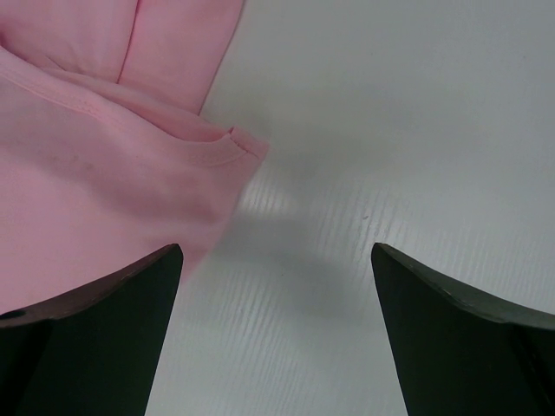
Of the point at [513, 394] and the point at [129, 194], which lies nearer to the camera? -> point at [513, 394]
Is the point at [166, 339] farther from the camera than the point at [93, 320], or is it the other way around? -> point at [166, 339]
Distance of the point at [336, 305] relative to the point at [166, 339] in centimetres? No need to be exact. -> 11
